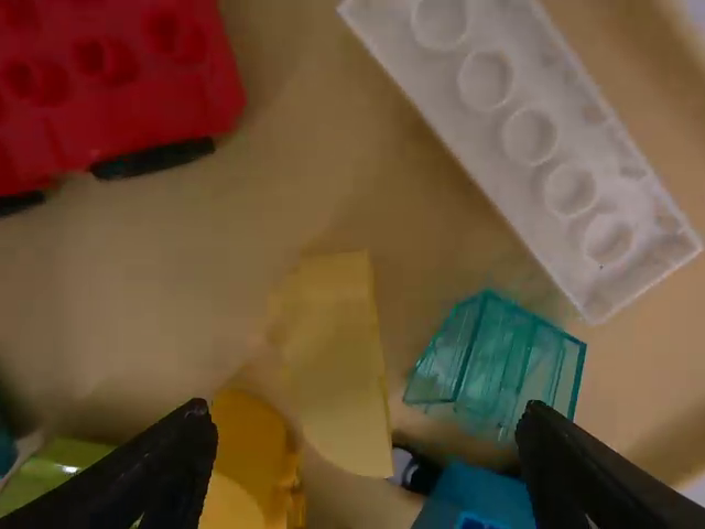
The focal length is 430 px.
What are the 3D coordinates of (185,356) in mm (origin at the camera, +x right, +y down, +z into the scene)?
(-54, 27, 131)

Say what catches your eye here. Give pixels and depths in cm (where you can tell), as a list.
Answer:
- slim yellow block (336,369): 9.5 cm
- white studded plate (529,138): 9.9 cm
- clear teal block (498,358)

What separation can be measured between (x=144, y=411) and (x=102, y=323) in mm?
32

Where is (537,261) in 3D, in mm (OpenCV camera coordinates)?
(48, -2, 117)

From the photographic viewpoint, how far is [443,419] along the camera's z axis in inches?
5.22

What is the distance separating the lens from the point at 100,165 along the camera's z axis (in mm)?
91

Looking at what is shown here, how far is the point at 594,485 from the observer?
61 mm

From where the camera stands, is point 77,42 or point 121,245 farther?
point 121,245

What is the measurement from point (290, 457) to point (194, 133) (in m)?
0.097

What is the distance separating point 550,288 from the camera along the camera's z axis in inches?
4.68

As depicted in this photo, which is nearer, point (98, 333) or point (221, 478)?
point (221, 478)

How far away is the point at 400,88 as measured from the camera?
0.346ft

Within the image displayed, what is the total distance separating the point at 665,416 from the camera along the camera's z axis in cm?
12.9

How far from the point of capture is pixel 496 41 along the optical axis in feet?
0.308

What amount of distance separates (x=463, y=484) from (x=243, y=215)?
0.097 metres

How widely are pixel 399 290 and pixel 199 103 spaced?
0.223 ft

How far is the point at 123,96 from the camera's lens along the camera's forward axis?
8.5cm
